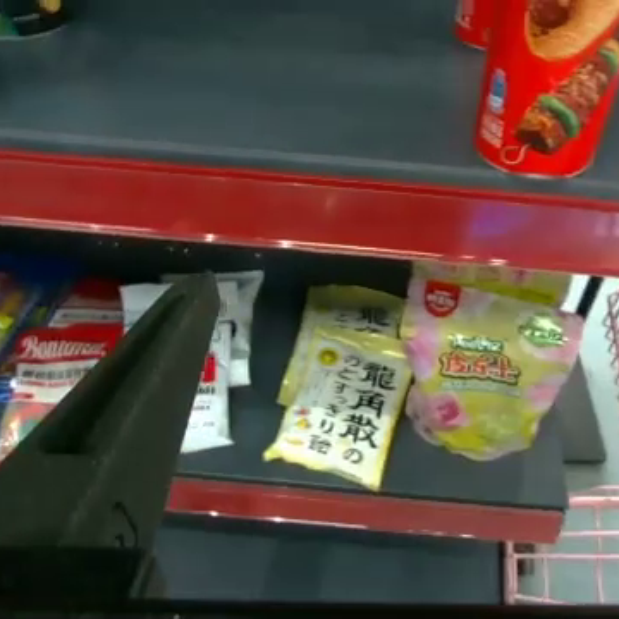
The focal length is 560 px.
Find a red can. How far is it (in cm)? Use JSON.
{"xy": [559, 40], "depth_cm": 23.7}
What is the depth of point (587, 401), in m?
1.27
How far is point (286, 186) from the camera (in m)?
0.29
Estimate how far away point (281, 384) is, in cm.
68.9
